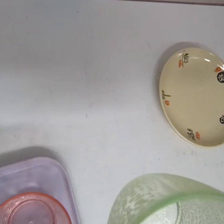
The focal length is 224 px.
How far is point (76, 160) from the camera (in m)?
0.290
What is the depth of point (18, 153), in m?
0.271
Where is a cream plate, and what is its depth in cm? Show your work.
Position in the image: (199, 96)
Edge pixels: (185, 48), (215, 145)
Span in the image = sqrt((215 - 185)^2 + (145 - 48)^2) = 102 px
Actual span: about 15.0 cm
Distance = focal length * actual span / span in the image = 224 * 15.0 / 102 = 32.9 cm
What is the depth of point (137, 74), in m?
0.340
